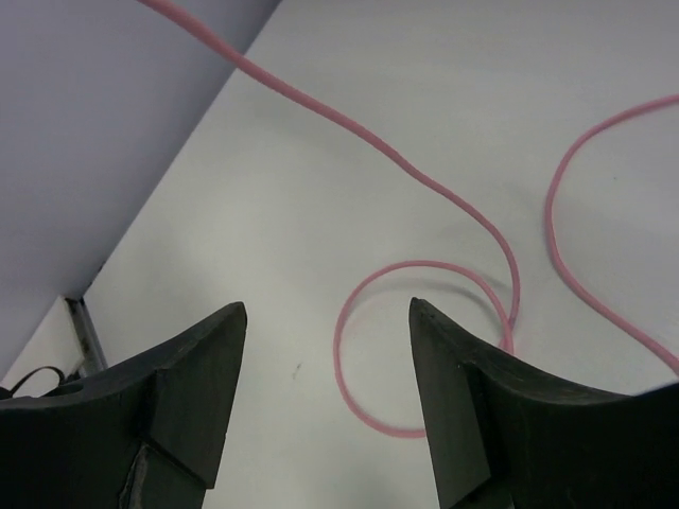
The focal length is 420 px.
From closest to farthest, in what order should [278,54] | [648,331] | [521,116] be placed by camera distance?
1. [648,331]
2. [521,116]
3. [278,54]

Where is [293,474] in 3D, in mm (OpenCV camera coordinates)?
(-35, 159, 306)

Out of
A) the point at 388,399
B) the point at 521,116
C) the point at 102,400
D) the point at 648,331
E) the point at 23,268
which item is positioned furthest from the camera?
the point at 23,268

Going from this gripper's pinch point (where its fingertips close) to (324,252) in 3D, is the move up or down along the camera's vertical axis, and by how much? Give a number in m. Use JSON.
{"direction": "up", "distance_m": 0.023}

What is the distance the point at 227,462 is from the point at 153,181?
0.505 meters

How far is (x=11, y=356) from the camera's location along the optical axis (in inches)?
26.98

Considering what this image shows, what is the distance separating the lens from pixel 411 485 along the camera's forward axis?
25.4 centimetres

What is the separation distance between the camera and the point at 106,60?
58.6 cm

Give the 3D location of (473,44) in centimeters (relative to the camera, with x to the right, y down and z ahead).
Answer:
(11.5, -18.6, 36.2)

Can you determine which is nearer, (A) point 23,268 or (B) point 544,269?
(B) point 544,269

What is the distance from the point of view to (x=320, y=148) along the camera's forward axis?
432 mm

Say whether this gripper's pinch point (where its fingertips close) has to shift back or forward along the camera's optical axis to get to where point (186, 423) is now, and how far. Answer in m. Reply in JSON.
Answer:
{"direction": "back", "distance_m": 0.056}

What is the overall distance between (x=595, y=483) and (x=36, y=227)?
2.492ft

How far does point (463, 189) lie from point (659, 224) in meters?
0.124

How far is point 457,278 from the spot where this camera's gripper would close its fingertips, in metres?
0.163

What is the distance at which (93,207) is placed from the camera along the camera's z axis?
658 millimetres

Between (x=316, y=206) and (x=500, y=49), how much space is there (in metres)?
0.206

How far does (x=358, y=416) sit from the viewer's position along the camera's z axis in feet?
0.960

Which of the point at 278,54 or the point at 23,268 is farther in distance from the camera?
the point at 23,268

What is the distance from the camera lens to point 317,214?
397 millimetres

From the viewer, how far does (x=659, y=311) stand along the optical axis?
21.4 cm

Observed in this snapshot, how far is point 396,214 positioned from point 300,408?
17.1cm

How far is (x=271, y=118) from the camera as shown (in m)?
0.515

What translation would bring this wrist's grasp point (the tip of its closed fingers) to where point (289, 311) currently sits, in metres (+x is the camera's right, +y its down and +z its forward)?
(-0.041, 0.028, 0.222)

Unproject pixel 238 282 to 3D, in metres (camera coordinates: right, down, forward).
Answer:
(-0.106, 0.026, 0.429)

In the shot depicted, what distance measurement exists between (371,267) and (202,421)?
0.241m
